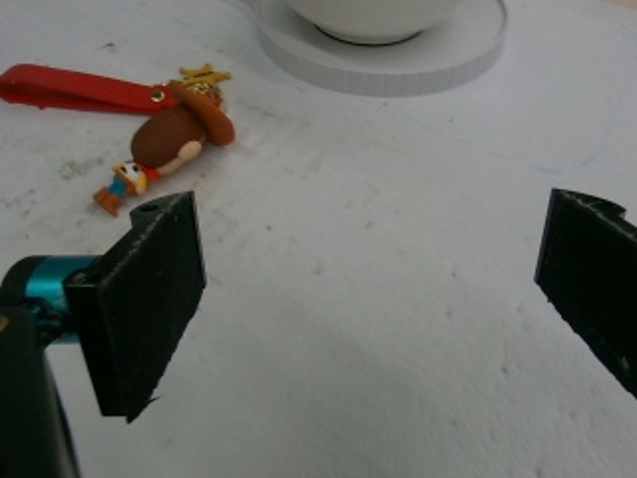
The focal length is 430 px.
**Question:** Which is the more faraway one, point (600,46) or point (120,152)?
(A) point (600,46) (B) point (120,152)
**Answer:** (A) point (600,46)

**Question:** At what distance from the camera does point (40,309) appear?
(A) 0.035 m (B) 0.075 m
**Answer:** (B) 0.075 m

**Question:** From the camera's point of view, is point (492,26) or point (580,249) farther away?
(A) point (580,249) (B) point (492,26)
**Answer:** (B) point (492,26)

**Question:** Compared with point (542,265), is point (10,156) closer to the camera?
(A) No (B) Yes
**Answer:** (A) No

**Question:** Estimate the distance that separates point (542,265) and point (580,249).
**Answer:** 0.015 m

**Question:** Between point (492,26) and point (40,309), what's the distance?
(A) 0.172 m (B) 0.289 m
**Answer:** (B) 0.289 m

